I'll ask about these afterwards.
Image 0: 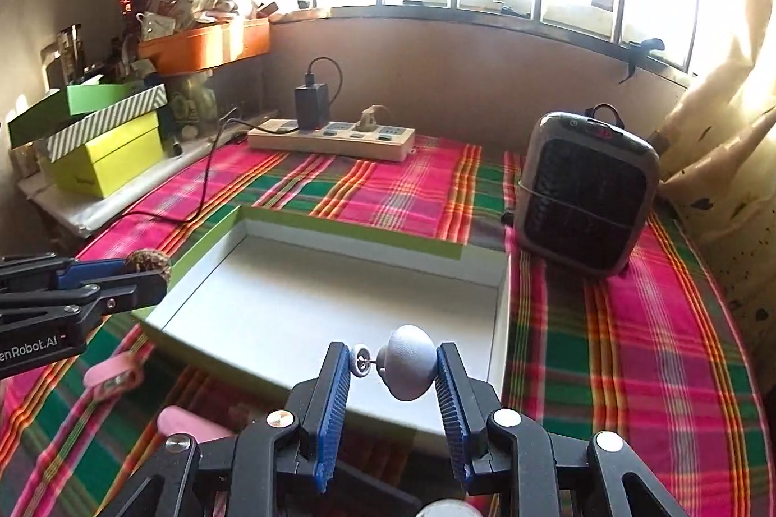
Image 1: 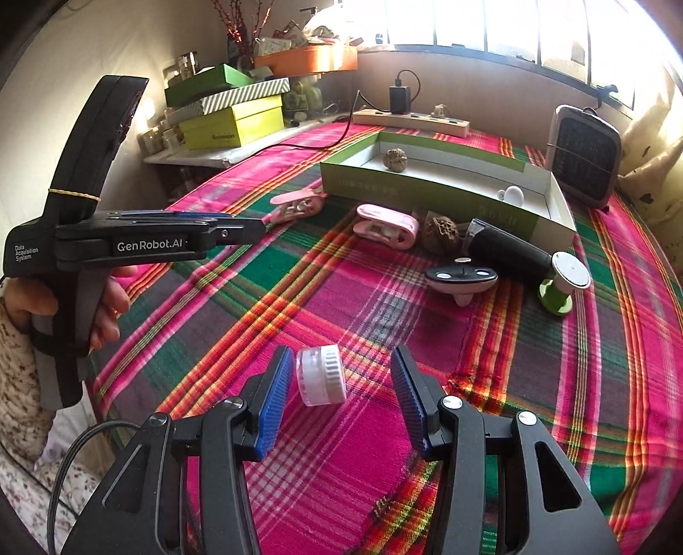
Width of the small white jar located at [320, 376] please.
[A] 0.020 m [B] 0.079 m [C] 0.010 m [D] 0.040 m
[A]
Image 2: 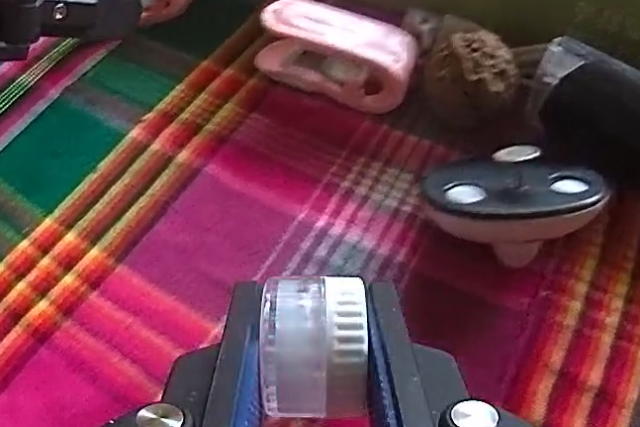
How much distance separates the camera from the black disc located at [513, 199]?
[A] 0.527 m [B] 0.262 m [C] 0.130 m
[C]
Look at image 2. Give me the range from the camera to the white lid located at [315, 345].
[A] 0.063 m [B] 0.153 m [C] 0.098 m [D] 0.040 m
[C]
